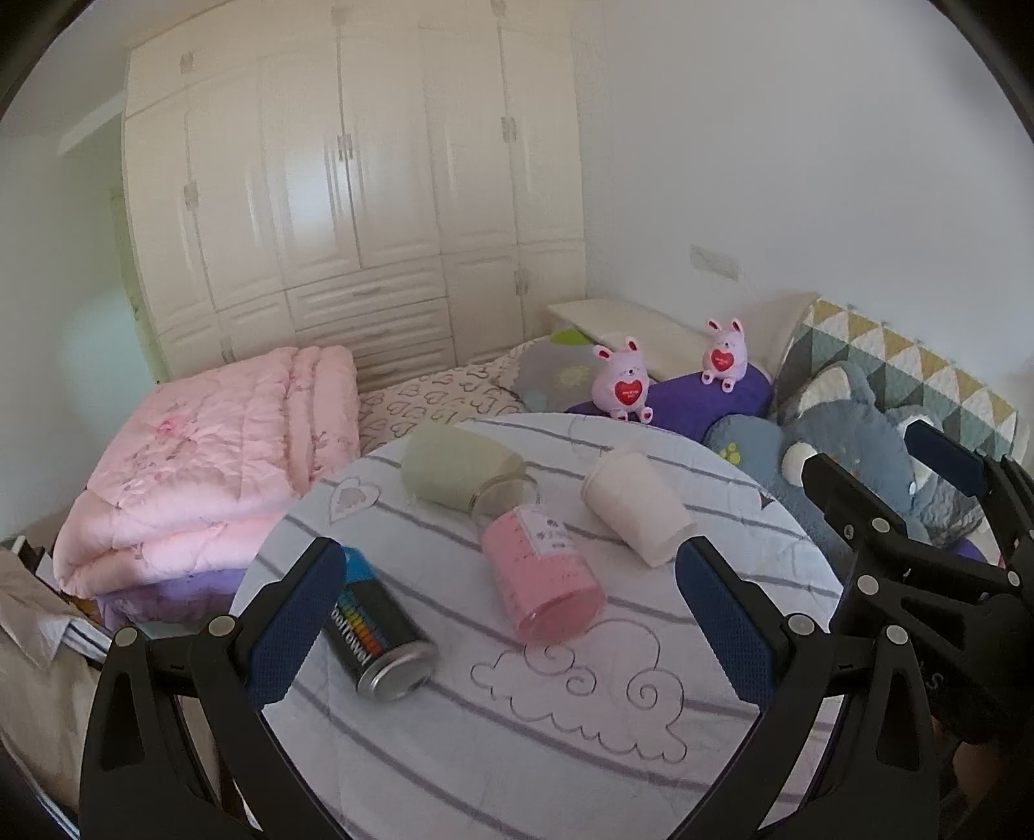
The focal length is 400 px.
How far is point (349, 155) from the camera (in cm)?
138.9
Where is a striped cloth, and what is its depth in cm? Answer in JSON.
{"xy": [598, 736], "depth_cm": 18.9}
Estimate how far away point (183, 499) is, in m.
0.628
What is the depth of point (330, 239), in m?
1.559
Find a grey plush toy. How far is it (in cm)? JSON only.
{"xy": [834, 415], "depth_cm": 59.7}
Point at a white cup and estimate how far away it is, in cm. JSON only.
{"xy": [622, 491], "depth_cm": 31.0}
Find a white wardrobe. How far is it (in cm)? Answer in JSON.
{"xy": [360, 176], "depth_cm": 146.3}
